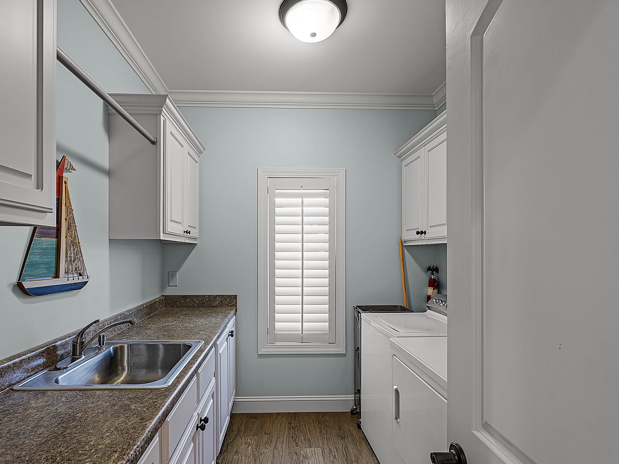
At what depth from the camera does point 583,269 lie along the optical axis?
516mm

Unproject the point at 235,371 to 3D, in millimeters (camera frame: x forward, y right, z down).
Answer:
(3076, -626, 1168)

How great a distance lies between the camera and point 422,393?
1.68 meters

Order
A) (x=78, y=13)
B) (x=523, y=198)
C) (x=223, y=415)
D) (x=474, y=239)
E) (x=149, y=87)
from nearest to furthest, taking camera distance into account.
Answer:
1. (x=523, y=198)
2. (x=474, y=239)
3. (x=78, y=13)
4. (x=223, y=415)
5. (x=149, y=87)

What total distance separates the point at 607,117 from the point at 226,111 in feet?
10.3

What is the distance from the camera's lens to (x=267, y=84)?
3.16 metres

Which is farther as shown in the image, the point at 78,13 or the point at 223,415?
the point at 223,415

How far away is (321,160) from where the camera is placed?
3356mm

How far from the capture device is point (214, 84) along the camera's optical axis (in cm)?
312

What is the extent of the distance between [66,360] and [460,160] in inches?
64.1

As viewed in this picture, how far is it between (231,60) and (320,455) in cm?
281

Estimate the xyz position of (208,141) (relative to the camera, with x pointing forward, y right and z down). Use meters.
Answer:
(3.25, -0.88, -0.77)

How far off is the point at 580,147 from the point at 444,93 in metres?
3.23

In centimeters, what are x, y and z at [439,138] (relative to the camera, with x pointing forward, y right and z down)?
(256, 83, -60)

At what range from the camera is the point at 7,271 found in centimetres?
127

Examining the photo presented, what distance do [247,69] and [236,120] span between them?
0.50 meters

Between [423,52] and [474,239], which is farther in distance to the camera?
[423,52]

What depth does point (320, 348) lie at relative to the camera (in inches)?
128

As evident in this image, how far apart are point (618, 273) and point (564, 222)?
0.35ft

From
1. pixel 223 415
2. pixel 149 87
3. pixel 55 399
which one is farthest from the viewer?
pixel 149 87

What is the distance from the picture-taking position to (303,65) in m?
2.87

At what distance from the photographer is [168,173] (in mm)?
2254
